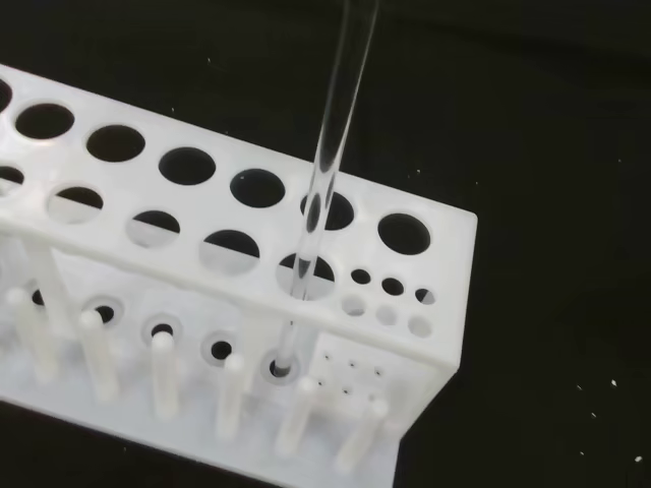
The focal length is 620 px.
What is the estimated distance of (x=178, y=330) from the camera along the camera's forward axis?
29.0cm

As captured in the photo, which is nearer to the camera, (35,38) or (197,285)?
(197,285)

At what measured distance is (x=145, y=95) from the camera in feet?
1.23

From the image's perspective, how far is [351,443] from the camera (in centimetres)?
24.5

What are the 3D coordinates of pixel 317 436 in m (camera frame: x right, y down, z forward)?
(-0.005, 0.084, 0.272)

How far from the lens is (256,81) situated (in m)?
0.40

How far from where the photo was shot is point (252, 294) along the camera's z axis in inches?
8.35

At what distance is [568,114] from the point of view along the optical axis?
1.447 feet

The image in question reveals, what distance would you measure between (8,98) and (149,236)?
3.51 inches

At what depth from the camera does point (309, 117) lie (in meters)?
0.39

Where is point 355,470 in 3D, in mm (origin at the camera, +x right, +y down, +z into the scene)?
(11, 96, 266)

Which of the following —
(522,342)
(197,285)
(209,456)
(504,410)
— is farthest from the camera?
(522,342)

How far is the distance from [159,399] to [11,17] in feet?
0.92

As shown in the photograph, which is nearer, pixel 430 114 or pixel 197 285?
pixel 197 285

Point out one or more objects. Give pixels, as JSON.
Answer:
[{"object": "glass rod", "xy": [324, 173]}]

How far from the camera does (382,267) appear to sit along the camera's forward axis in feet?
0.75

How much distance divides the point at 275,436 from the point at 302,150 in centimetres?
17.6

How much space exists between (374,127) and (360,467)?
216mm
